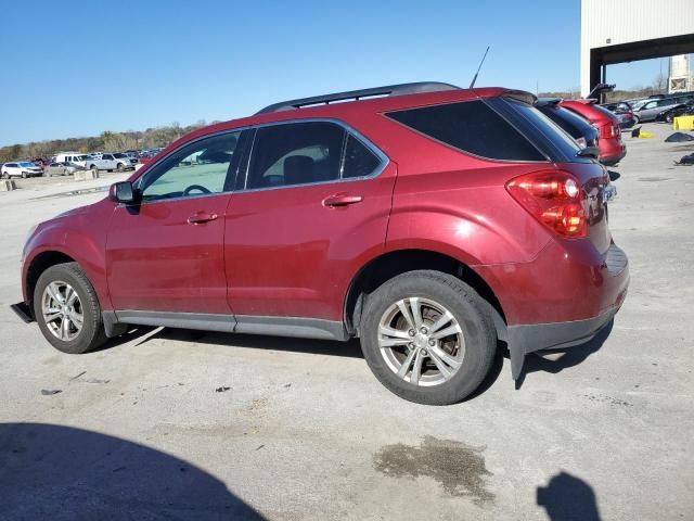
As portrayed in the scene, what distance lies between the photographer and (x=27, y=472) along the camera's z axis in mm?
3141

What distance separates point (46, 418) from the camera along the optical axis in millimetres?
3789

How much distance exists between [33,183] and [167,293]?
145 ft

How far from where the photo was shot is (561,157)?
10.7ft

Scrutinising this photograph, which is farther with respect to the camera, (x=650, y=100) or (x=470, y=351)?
(x=650, y=100)

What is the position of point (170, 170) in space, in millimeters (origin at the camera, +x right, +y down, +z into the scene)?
(-1366, -694, 4469)

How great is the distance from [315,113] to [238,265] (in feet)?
3.80

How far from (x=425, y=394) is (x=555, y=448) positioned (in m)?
0.82

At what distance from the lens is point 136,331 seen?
5527 mm

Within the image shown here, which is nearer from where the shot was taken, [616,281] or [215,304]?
[616,281]

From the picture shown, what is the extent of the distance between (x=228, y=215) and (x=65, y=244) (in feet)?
5.50

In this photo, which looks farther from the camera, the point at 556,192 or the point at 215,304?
the point at 215,304

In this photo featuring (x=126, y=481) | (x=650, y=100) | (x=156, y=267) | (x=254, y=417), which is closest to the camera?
(x=126, y=481)

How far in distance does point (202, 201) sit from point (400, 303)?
1.67 meters

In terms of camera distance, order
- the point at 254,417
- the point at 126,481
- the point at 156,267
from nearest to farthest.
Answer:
the point at 126,481
the point at 254,417
the point at 156,267

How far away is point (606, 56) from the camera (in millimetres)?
45000

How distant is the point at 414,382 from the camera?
355 cm

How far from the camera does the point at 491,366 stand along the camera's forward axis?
3441 millimetres

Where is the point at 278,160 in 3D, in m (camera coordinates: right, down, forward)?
(-0.47, -0.69, 3.97)

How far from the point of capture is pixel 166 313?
4.44 m

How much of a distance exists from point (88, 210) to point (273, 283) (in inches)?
77.5

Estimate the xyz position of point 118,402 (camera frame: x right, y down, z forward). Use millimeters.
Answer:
(-1569, 973, 3961)

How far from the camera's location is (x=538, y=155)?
10.5 ft
